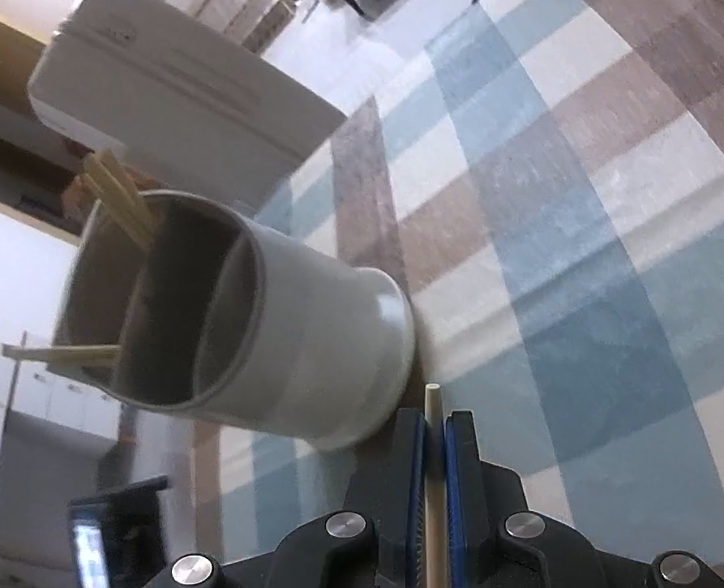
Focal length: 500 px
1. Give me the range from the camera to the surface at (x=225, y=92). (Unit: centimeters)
about 89.8 cm
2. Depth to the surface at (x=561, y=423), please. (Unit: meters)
about 0.194 m
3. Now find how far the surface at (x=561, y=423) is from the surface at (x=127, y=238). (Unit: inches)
about 9.5 in
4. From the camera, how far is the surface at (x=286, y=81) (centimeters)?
about 97.1 cm
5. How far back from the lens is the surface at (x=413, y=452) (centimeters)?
about 10.1 cm
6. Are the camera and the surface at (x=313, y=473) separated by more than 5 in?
yes
